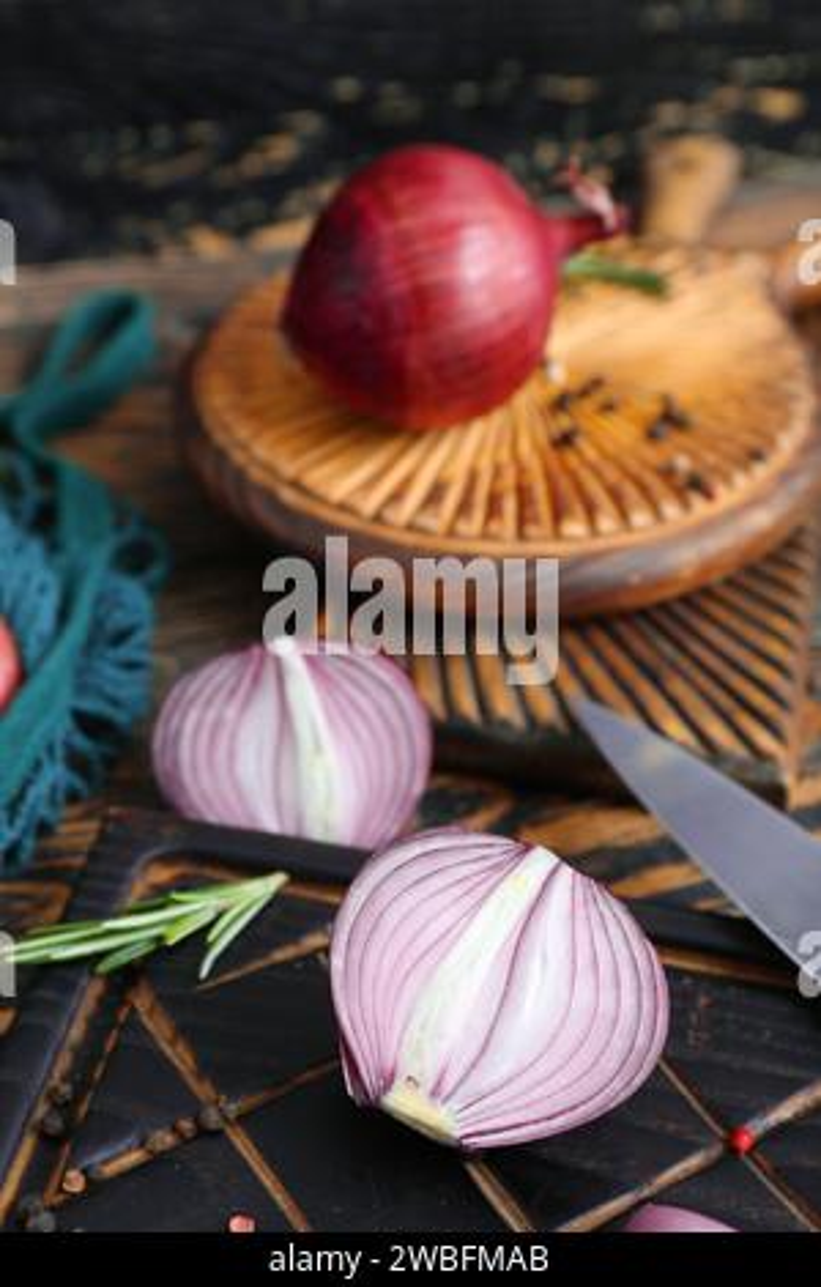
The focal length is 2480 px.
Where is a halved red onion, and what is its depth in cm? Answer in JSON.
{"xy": [491, 989], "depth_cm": 50.7}
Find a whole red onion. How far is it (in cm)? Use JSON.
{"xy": [431, 286], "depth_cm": 63.4}
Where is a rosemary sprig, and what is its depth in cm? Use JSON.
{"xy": [614, 272], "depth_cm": 70.8}
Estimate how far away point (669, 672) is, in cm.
63.1
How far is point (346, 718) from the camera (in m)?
0.588
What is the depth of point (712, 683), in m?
0.628
